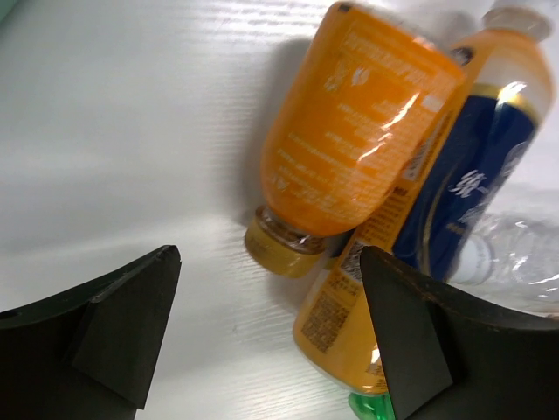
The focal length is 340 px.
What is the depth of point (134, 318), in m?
0.107
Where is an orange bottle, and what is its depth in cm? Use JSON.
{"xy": [373, 87], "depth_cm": 12.0}
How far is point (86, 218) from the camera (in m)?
0.167
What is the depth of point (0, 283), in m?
0.164
